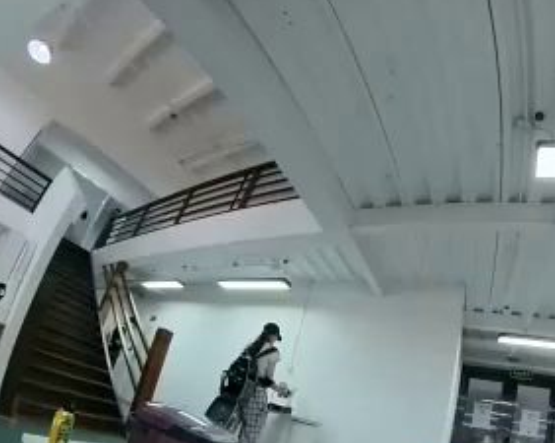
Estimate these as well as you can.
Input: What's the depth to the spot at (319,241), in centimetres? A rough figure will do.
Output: Around 280 cm.
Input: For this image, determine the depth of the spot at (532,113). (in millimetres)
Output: The camera is 1445 mm from the spot at (532,113).
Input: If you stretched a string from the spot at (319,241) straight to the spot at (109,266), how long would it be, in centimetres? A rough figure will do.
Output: About 435 cm, straight-line.
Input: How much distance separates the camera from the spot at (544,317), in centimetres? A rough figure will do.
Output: I'd estimate 278 cm.
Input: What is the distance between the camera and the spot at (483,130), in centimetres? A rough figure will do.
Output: 169 cm or so.
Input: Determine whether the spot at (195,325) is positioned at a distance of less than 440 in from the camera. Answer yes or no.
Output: Yes
